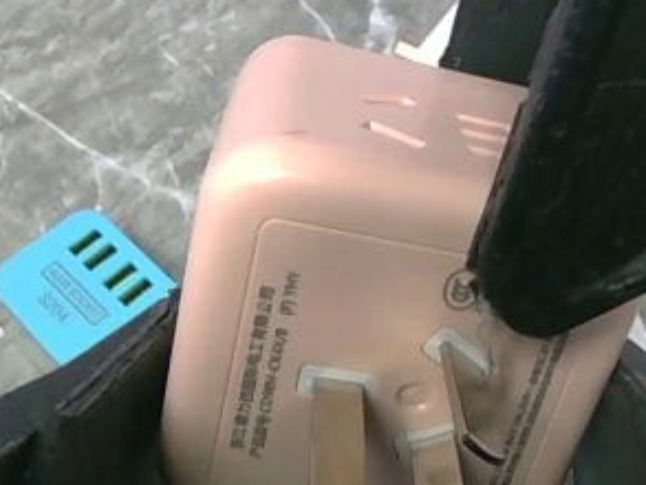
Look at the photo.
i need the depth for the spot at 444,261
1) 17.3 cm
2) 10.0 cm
2
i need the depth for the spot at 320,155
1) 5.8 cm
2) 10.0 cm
2
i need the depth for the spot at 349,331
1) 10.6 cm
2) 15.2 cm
1
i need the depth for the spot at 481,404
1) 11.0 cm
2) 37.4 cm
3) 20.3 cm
1
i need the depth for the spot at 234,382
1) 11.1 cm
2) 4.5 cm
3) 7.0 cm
1
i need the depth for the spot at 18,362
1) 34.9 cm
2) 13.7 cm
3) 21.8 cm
1
